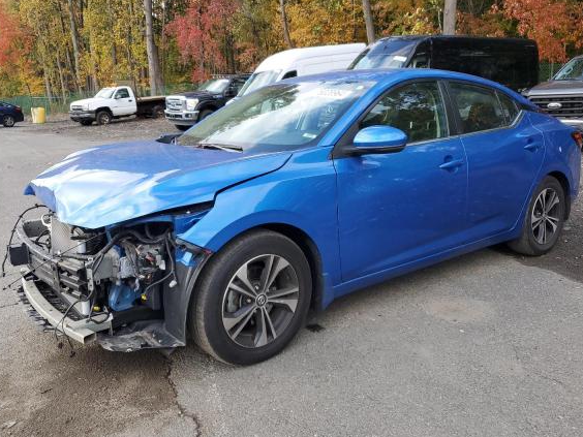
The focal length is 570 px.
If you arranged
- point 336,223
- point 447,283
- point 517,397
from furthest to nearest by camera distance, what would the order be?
point 447,283 > point 336,223 > point 517,397

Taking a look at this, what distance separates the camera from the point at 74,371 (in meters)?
3.38

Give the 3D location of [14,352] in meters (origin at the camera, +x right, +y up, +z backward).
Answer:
(-1.74, -0.84, -3.63)

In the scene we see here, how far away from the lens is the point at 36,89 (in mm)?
61861

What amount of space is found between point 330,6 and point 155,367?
2514 centimetres

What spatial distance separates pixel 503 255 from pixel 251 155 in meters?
2.91

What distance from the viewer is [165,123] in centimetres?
2602

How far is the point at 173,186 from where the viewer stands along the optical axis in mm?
3075

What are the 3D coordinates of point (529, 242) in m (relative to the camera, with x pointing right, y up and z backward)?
(2.13, -0.21, -5.07)

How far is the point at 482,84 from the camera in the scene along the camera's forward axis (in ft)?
15.6

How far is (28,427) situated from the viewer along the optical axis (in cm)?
284

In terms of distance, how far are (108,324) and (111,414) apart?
450 mm

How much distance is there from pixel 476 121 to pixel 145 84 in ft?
153

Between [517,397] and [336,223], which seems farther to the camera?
[336,223]

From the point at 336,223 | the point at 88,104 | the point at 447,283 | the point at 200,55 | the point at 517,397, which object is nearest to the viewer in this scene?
the point at 517,397

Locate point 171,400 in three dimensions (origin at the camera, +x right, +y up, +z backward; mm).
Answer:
(-637, -962, -3042)

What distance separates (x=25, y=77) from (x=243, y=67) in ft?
105

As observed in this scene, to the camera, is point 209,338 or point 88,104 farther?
point 88,104

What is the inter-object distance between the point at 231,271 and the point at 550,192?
341cm

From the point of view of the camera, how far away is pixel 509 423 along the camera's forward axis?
277cm

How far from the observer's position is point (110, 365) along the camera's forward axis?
345 cm

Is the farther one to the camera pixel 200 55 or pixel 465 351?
pixel 200 55

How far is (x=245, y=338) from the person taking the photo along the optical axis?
3.36 m
